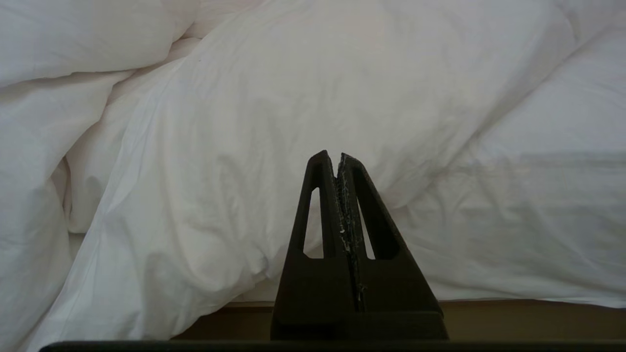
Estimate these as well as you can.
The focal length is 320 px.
1. How far does the camera sit from the point at (354, 102)?
304 millimeters.
2. Quick one: depth of the point at (55, 187)?
291 millimeters.
3. Length of the straight line joining the point at (354, 102) and the point at (493, 86)?
150 millimeters.
4. Depth estimate for the point at (67, 116), please.
298 millimeters.
5. Of the point at (284, 229) and the point at (420, 194), which has the smaller depth?
The point at (284, 229).
